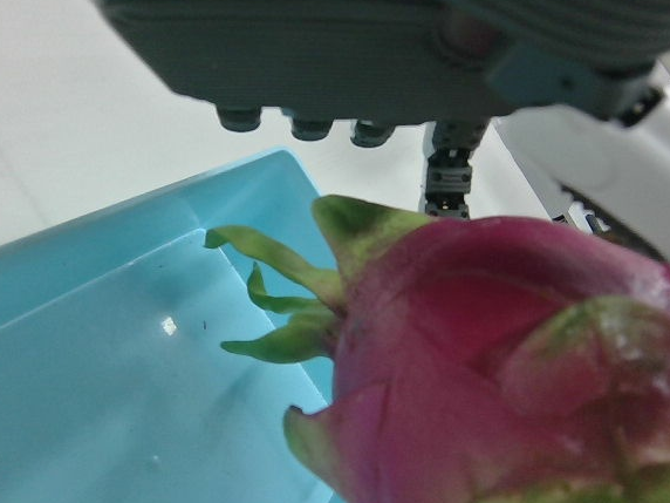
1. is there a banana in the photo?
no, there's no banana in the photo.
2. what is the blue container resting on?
it's resting on a white surface.
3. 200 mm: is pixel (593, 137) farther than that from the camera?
No
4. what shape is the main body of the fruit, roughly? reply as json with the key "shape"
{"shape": "rounded"}
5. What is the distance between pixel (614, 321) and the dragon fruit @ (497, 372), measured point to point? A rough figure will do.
22 mm
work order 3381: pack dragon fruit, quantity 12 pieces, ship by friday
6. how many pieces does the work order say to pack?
12 pieces
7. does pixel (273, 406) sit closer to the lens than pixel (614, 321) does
No
